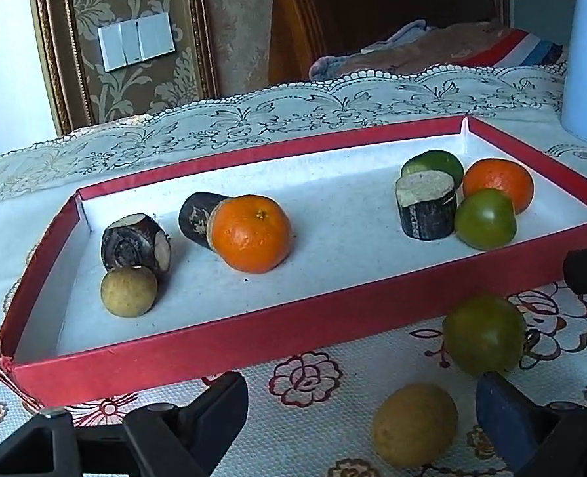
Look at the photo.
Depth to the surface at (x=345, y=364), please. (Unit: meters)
0.205 m
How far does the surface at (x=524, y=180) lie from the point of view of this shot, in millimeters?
266 mm
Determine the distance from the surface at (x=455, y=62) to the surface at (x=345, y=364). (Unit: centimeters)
128.0 cm
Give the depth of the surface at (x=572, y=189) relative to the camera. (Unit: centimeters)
26.6 cm
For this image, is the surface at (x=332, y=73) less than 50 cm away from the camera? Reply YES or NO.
NO
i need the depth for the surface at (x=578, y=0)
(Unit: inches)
15.0 in
